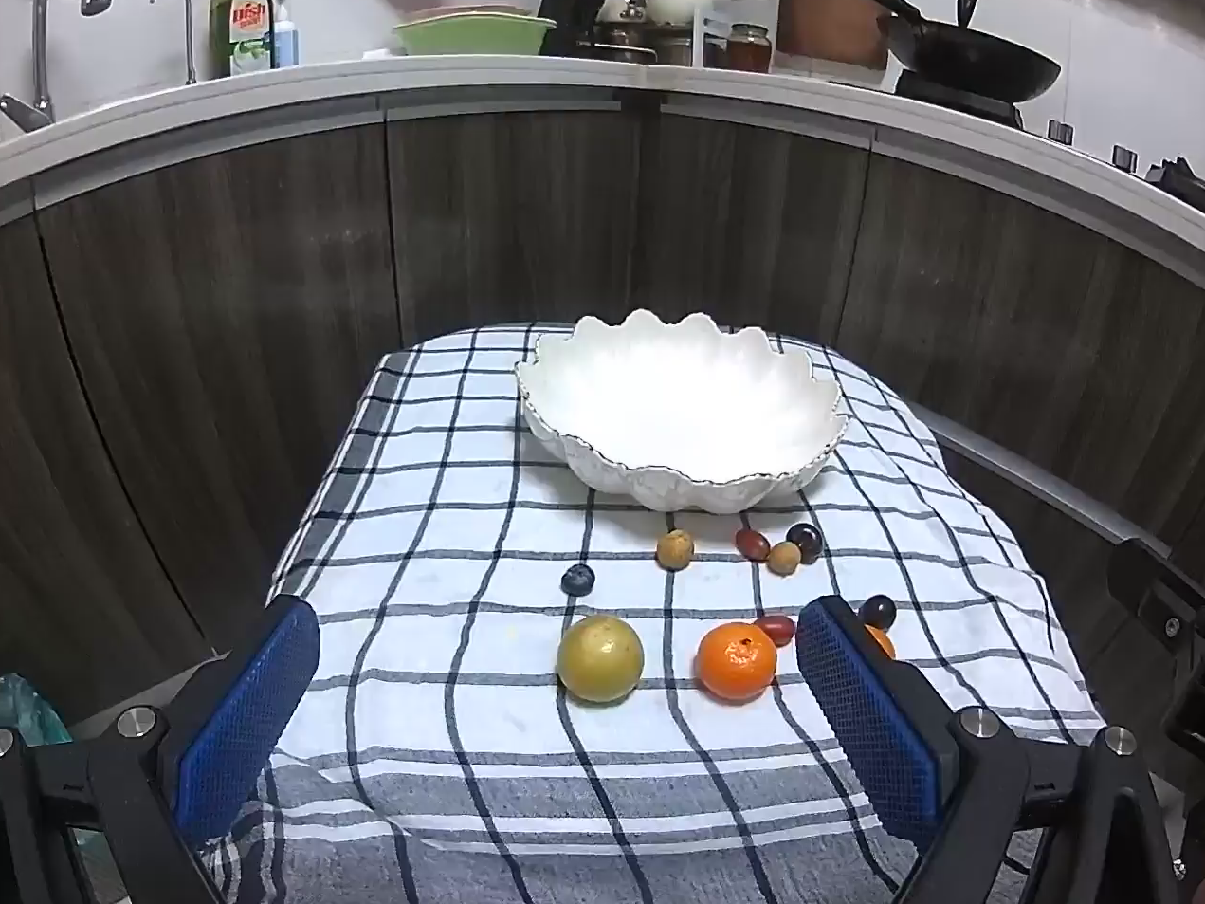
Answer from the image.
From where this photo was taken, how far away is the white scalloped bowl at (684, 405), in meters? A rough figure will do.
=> 0.57 m
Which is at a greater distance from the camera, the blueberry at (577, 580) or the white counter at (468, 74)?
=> the white counter
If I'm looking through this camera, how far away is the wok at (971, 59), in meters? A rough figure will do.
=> 0.54 m
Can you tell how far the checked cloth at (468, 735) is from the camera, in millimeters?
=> 279 mm
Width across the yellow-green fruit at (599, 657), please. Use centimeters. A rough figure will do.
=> 5 cm
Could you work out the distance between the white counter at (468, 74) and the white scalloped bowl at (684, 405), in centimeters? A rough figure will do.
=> 46 cm
